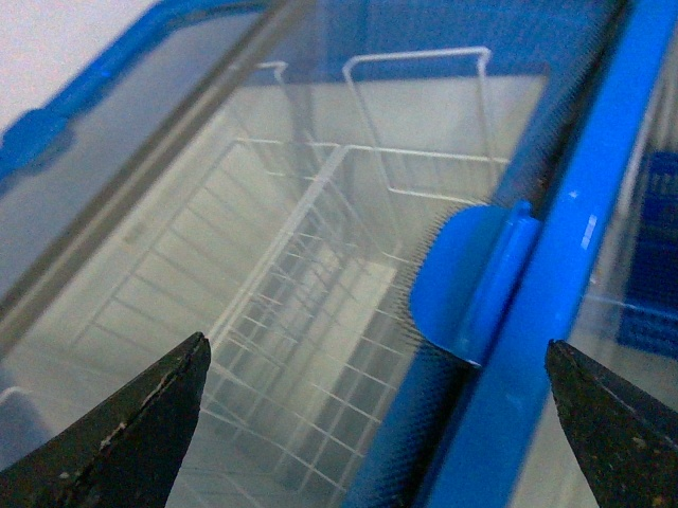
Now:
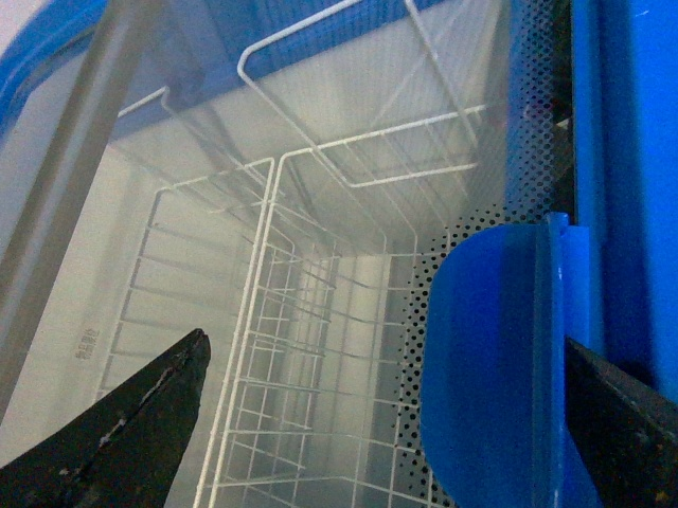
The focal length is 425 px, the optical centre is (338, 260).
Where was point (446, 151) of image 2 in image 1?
[471, 187]
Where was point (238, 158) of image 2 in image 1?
[312, 135]
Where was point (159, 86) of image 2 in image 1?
[279, 59]
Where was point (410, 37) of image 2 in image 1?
[473, 92]
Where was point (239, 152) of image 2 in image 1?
[314, 132]
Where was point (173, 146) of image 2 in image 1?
[264, 108]
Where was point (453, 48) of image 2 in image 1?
[500, 110]
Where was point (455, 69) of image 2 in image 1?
[496, 125]
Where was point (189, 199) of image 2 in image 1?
[254, 155]
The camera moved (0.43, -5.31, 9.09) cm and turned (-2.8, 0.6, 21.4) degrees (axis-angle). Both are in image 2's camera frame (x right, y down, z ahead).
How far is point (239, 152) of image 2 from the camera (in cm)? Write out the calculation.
In image 1: (314, 132)
Lens distortion: small
Corrected for the turn = (314, 132) rotated by (2.8, -0.6, -21.4) degrees = (260, 128)
Disparity in y = 128 - 152 = -24 px
Pixels from centre = 128 - 260 = -132 px
Depth = (focal length * move down - pixels from centre * move ahead) / disparity = (425 * (-5.31) - (-132) * 9.09) / (-24) = (-2256.75 - (-1199.88)) / (-24) = -1056.87 / (-24) = 44.0 cm
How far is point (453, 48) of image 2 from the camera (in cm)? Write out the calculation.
In image 1: (500, 110)
Lens distortion: small
Corrected for the turn = (500, 110) rotated by (2.8, -0.6, -21.4) degrees = (428, 38)
Disparity in x = 428 - 453 = -25 px
Pixels from centre = 428 - 338 = 90 px
Depth = (focal length * move right - pixels from centre * move ahead) / disparity = (425 * 0.43 - 90 * 9.09) / (-25) = (182.75 - 818.1) / (-25) = -635.35 / (-25) = 25.4 cm
